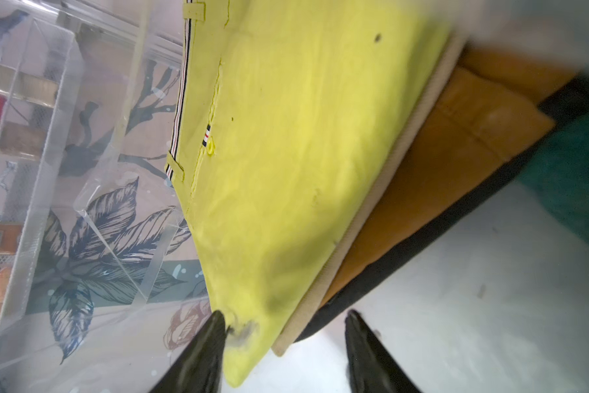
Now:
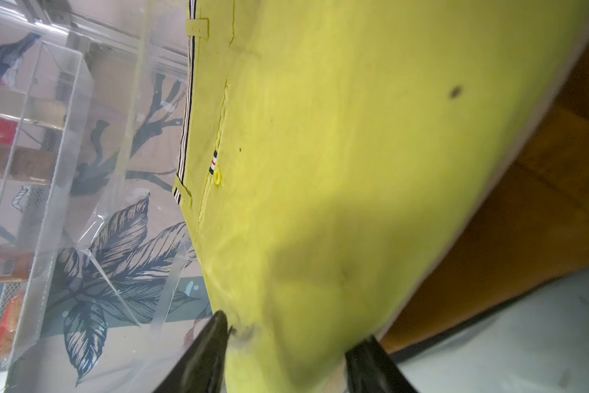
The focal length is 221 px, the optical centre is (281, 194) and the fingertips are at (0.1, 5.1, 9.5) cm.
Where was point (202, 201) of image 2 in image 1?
[195, 172]
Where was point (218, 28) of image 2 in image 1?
[214, 12]
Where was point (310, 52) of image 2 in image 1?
[293, 22]
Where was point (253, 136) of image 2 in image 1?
[244, 105]
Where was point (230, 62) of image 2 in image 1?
[224, 42]
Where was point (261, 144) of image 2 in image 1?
[251, 111]
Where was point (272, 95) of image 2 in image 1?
[261, 67]
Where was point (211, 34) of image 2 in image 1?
[207, 18]
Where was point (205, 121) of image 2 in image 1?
[199, 98]
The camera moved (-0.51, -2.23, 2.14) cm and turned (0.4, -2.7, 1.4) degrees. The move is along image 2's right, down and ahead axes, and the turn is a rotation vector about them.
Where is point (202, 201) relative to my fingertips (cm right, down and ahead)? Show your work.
In image 1: (195, 172)
Lens distortion: small, but non-square pixels can throw off triangulation
Depth by eye ≈ 22.9 cm
Right of the camera = (x - centre x) * depth / focal length = (202 - 281) * 22.9 / 221 = -8.2 cm
Down from the camera = (y - centre y) * depth / focal length = (201 - 194) * 22.9 / 221 = 0.7 cm
From the fingertips = (right, down, depth) - fingertips = (-8.2, 0.7, 22.9) - (0.1, 5.1, 9.5) = (-8.3, -4.4, 13.4) cm
Is that point where the fingertips would close? no
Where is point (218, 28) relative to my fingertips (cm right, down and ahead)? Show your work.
In image 1: (214, 12)
Lens distortion: small
With the camera's turn undone = (214, 12) rotated by (-0.4, 2.7, -1.4) degrees = (221, 19)
Shift in y = 19 - 28 = -9 px, too small to triangulate
Depth by eye ≈ 18.7 cm
Right of the camera ≈ -5.4 cm
Down from the camera ≈ -13.1 cm
From the fingertips = (right, down, depth) - fingertips = (-5.4, -13.1, 18.7) - (0.1, 5.1, 9.5) = (-5.5, -18.2, 9.2) cm
Is that point where the fingertips would close? no
